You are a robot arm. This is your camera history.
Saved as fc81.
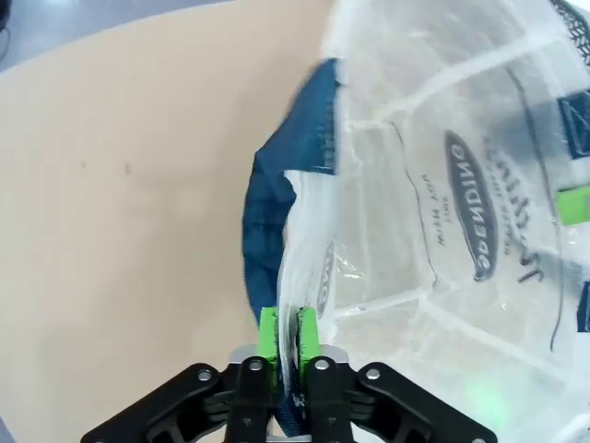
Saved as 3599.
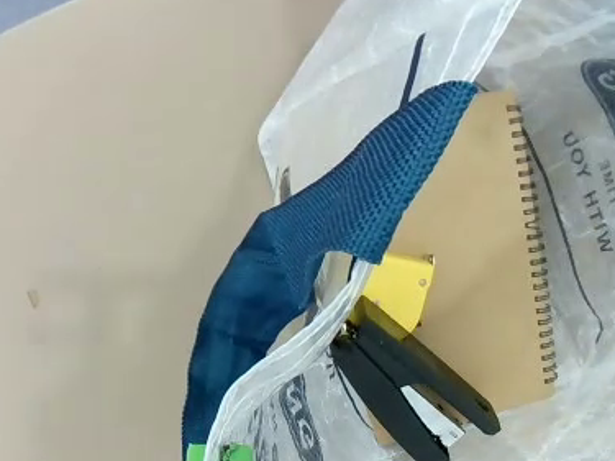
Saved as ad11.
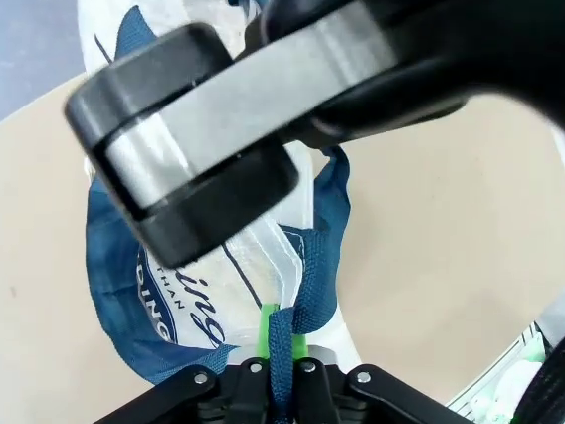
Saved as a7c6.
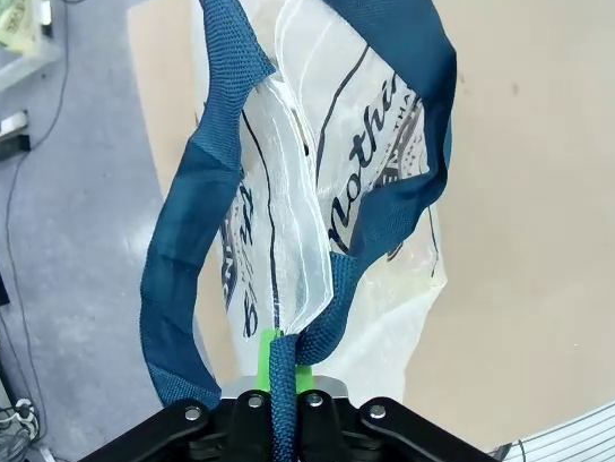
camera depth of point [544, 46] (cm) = 34
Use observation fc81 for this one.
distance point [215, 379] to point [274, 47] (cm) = 38
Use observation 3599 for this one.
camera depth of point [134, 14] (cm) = 40
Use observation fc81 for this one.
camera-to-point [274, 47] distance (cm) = 36
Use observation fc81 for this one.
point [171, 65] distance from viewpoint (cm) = 34
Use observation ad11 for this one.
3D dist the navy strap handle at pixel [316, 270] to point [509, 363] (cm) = 75
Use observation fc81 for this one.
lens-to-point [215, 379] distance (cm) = 9
